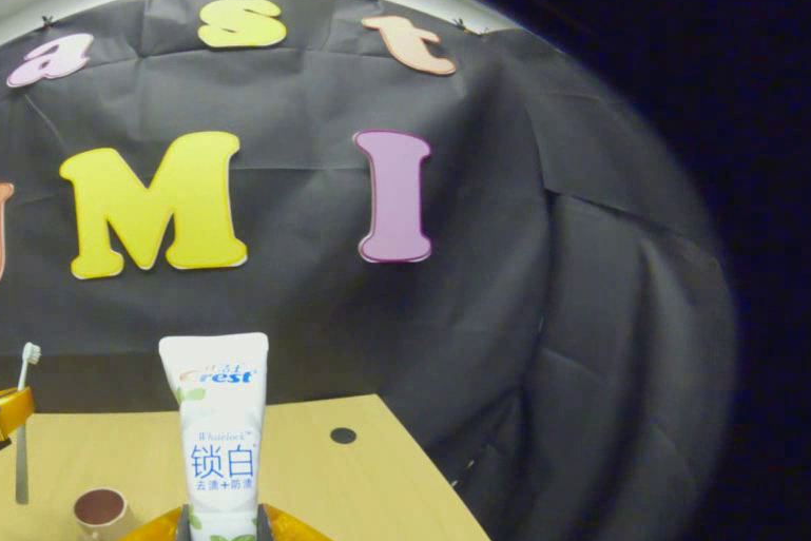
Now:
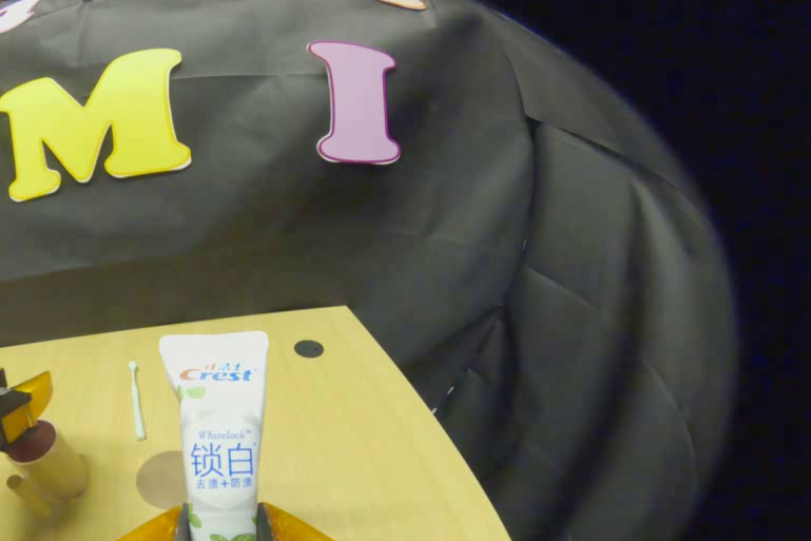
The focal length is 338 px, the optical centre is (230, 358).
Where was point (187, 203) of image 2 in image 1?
[240, 299]
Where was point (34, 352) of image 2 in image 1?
[83, 422]
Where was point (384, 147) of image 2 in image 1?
[417, 244]
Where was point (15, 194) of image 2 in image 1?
[78, 271]
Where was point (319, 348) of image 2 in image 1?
[352, 435]
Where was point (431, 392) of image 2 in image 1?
[452, 468]
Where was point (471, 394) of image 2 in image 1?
[489, 467]
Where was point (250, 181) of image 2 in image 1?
[298, 281]
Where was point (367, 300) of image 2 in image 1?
[396, 388]
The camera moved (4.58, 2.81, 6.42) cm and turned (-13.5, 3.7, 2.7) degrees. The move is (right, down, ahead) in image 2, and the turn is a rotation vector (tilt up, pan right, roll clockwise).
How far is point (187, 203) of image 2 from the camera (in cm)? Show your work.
Match in image 1: (240, 299)
Lens distortion: too large to triangulate
Depth by eye ≈ 52.2 cm
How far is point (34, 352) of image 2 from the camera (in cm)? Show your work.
Match in image 1: (83, 422)
Lens distortion: too large to triangulate
Depth by eye ≈ 63.9 cm
